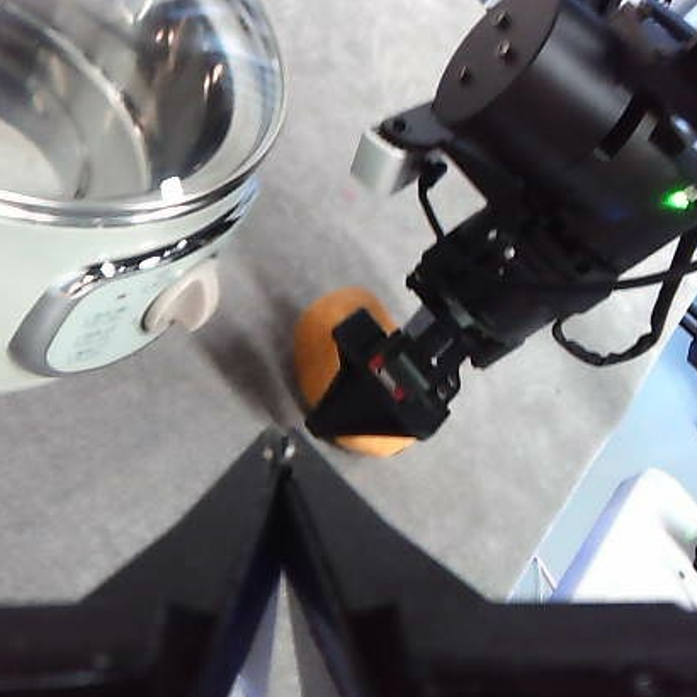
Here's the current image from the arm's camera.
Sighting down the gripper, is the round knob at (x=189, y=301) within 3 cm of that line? no
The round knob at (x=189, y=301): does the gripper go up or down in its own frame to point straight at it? down
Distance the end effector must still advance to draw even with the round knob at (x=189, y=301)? 18 cm
